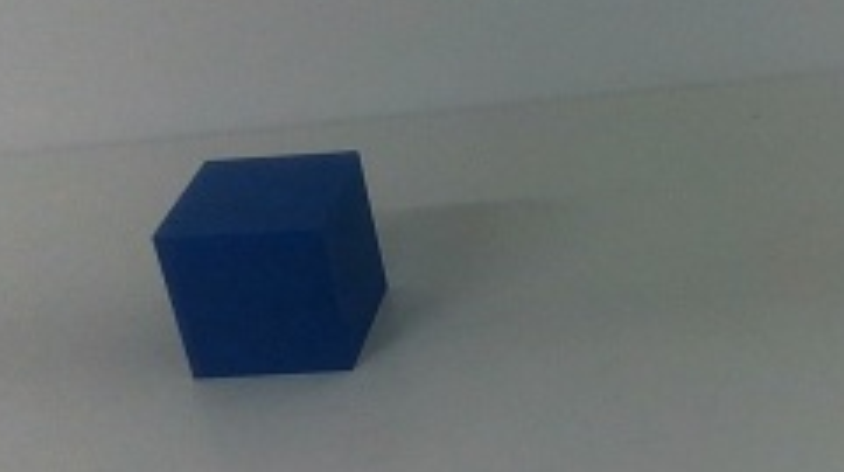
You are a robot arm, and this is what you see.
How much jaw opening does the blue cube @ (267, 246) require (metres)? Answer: 0.069
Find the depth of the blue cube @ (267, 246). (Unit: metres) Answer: 0.464
